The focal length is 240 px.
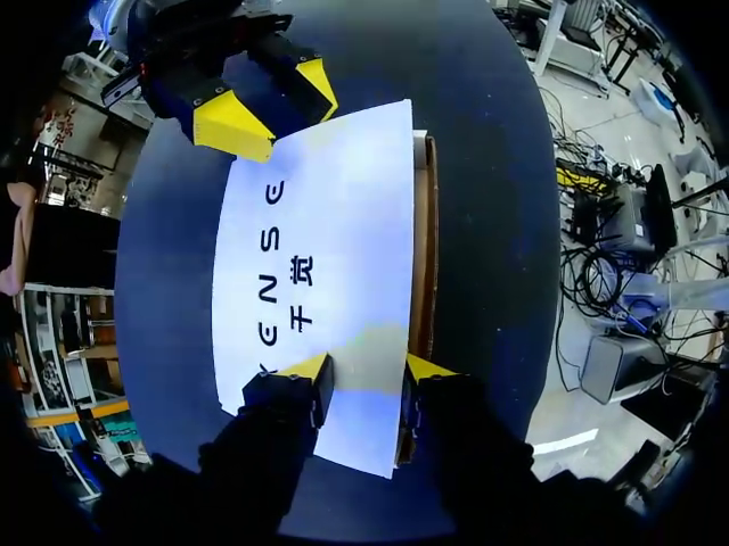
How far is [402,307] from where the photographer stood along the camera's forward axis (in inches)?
3.67

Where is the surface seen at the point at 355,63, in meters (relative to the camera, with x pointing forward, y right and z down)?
(0.177, -0.011, -0.205)

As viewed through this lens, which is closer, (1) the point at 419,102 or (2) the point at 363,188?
(2) the point at 363,188

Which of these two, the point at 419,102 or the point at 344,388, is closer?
the point at 344,388

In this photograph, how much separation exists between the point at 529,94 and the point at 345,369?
0.256 m

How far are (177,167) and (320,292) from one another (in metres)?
0.314

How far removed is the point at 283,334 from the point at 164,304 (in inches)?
9.17

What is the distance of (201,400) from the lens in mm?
195

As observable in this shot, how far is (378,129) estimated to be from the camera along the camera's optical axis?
101mm

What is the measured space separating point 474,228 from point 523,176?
5.8cm

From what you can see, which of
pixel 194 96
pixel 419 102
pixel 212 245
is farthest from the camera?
pixel 212 245

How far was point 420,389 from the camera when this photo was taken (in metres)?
0.076

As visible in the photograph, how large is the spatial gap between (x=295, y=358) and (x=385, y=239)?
0.074 meters

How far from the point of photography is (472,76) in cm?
14.9

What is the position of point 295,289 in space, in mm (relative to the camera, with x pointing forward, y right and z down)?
(113, -34, 11)

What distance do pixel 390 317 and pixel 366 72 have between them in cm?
21.9

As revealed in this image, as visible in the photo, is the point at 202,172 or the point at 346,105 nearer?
the point at 346,105

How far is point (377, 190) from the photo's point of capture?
0.327 feet

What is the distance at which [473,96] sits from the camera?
0.485ft

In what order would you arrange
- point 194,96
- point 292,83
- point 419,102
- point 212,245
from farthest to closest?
point 212,245, point 419,102, point 292,83, point 194,96

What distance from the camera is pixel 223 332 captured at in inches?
5.30

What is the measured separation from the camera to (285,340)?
0.114 metres

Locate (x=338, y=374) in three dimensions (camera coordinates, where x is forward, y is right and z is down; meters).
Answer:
(0.103, -0.013, 0.050)
